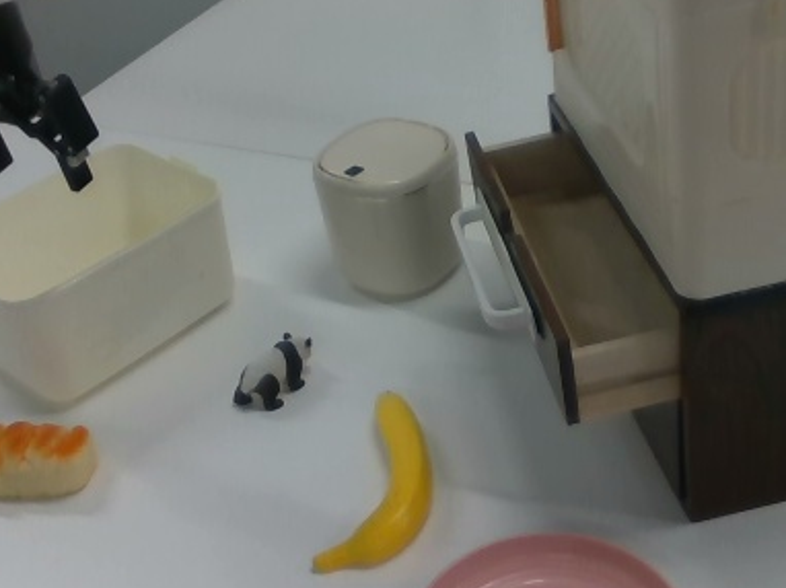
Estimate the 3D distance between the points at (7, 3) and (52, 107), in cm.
8.7
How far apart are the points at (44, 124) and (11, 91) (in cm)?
3.6
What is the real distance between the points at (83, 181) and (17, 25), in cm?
13.7
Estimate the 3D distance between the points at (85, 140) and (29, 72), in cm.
6.7
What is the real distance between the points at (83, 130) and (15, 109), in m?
0.054
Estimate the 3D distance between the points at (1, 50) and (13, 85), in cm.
3.2
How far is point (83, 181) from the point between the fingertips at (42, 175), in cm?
5.6
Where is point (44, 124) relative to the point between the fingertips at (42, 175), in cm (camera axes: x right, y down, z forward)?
2.1, -3.7, -6.3
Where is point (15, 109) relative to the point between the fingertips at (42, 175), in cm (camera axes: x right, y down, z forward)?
0.1, -4.8, -7.2
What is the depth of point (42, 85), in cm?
97.2
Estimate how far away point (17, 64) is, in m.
0.966
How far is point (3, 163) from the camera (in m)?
1.077
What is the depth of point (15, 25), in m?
0.959
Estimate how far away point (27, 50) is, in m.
0.975
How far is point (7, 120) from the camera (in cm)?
100.9
